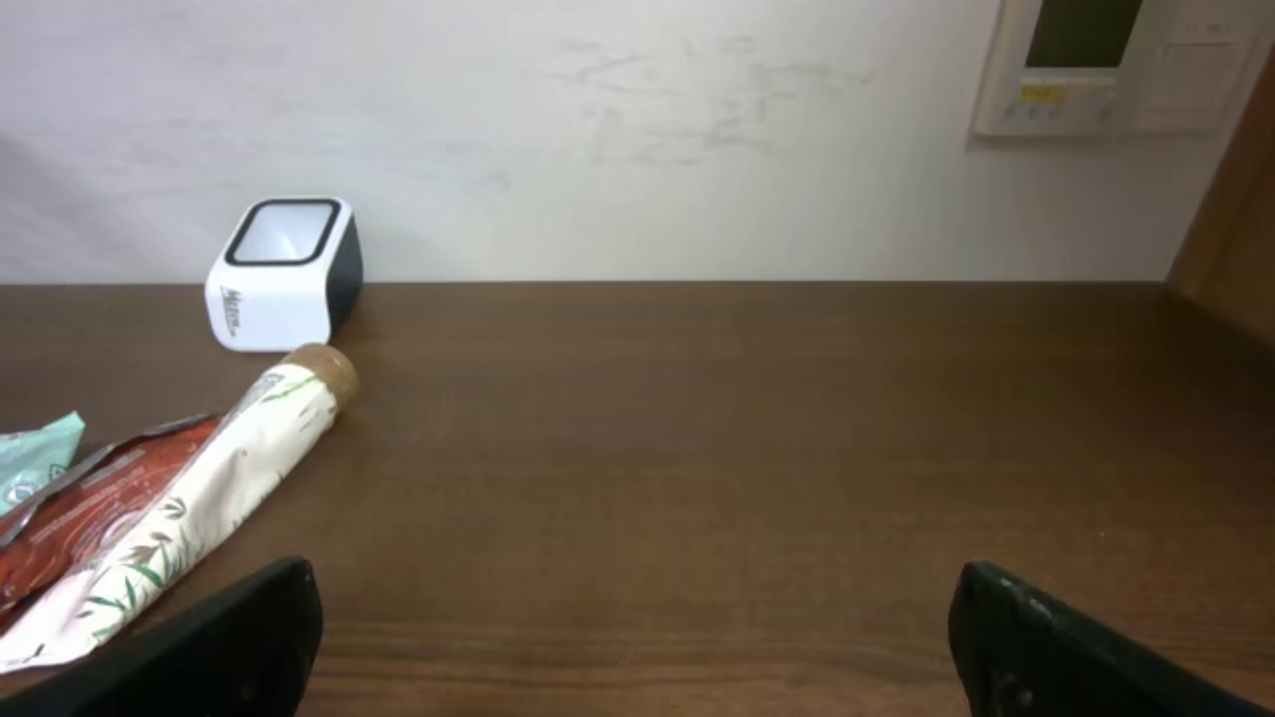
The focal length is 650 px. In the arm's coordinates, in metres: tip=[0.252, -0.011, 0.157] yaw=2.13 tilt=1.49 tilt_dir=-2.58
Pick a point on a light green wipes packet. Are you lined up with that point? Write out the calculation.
Light green wipes packet: pixel (36, 451)
Spot straight below the gripper: below the picture
Offset right in the picture: about -0.316 m
Offset up in the picture: about 0.204 m
Picture right, in the arm's axes = (cos(yaw), sin(yaw)) = (cos(2.13), sin(2.13)) = (-0.531, 0.848)
Picture up, in the arm's axes = (-sin(yaw), cos(yaw)) = (-0.848, -0.531)
Move = offset right * picture right + offset up * picture up = -0.316 * (-0.531, 0.848) + 0.204 * (-0.848, -0.531) = (-0.005, -0.376) m
New position = tip + move = (0.252, -0.011) + (-0.005, -0.376) = (0.247, -0.387) m
Length of the move = sqrt((-0.005)^2 + (-0.376)^2) = 0.376 m
Lined up (within 0.02 m)? 0.376 >= 0.02, so no
